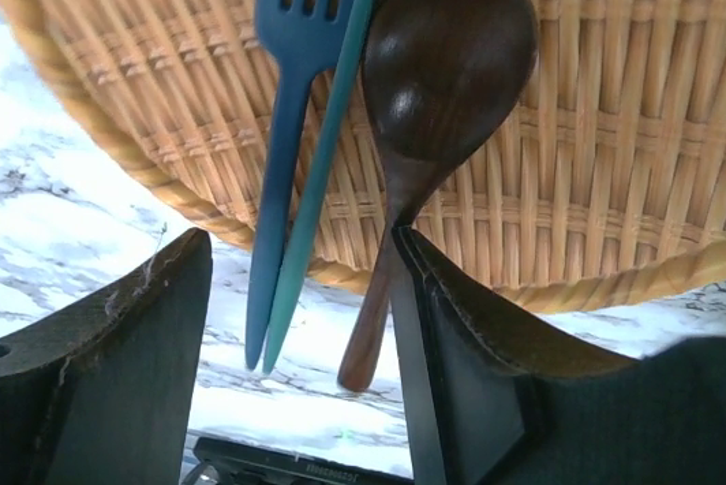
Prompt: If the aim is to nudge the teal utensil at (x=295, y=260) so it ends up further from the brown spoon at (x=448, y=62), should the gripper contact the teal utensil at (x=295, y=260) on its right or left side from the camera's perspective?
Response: right

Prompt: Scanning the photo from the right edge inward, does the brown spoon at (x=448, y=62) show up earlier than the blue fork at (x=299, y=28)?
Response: yes

